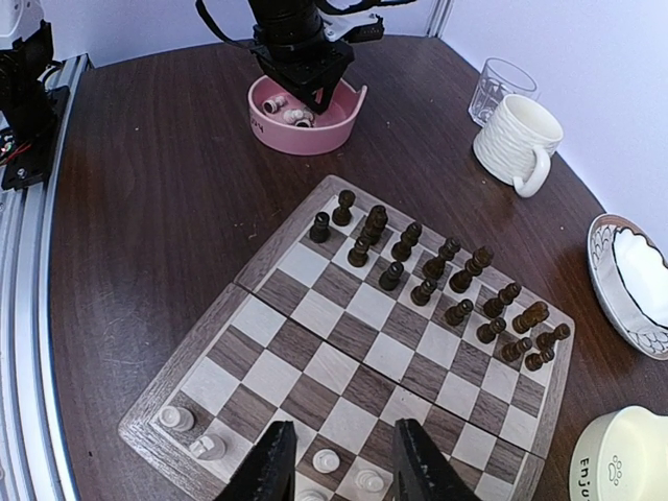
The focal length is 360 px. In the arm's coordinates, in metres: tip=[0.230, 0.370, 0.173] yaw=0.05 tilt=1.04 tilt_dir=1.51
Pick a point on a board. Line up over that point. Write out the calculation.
Board: at (305, 343)
Going straight down, the gripper lands at: (308, 452)
Offset right in the picture ≈ -0.004 m
Offset up in the picture ≈ 0.075 m
Picture right, in the arm's axes = (cos(yaw), sin(yaw)) = (cos(0.05), sin(0.05)) = (0.999, 0.050)
Picture up, in the arm's axes = (-sin(yaw), cos(yaw)) = (-0.050, 0.999)
Move = offset right × picture right + offset up × picture up = -0.004 × (0.999, 0.050) + 0.075 × (-0.050, 0.999) = (-0.008, 0.075) m
Target = tip + move = (0.230, 0.370) + (-0.008, 0.075) = (0.222, 0.445) m
Length of the move = √((-0.008)² + 0.075²) = 0.075 m
Lined up to begin with (within 0.02 m)? 0.075 ≥ 0.02, so no
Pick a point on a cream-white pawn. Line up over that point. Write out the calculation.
Cream-white pawn: at (174, 418)
Going straight down, the gripper lands at: (308, 452)
Offset right in the picture ≈ -0.087 m
Offset up in the picture ≈ 0.013 m
Picture right, in the arm's axes = (cos(yaw), sin(yaw)) = (cos(0.05), sin(0.05)) = (0.999, 0.050)
Picture up, in the arm's axes = (-sin(yaw), cos(yaw)) = (-0.050, 0.999)
Move = offset right × picture right + offset up × picture up = -0.087 × (0.999, 0.050) + 0.013 × (-0.050, 0.999) = (-0.088, 0.009) m
Target = tip + move = (0.230, 0.370) + (-0.088, 0.009) = (0.142, 0.379) m
Length of the move = √((-0.088)² + 0.009²) = 0.088 m
Lined up to begin with (within 0.02 m)? 0.088 ≥ 0.02, so no
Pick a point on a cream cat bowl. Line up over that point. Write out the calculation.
Cream cat bowl: at (620, 443)
Going straight down, the gripper lands at: (308, 452)
Offset right in the picture ≈ 0.311 m
Offset up in the picture ≈ -0.034 m, ignoring height (the point only appears above the landing spot because of the viewpoint)
Picture right, in the arm's axes = (cos(yaw), sin(yaw)) = (cos(0.05), sin(0.05)) = (0.999, 0.050)
Picture up, in the arm's axes = (-sin(yaw), cos(yaw)) = (-0.050, 0.999)
Move = offset right × picture right + offset up × picture up = 0.311 × (0.999, 0.050) + (-0.034) × (-0.050, 0.999) = (0.312, -0.018) m
Target = tip + move = (0.230, 0.370) + (0.312, -0.018) = (0.542, 0.352) m
Length of the move = √(0.312² + (-0.018)²) = 0.313 m
Lined up to begin with (within 0.02 m)? 0.313 ≥ 0.02, so no
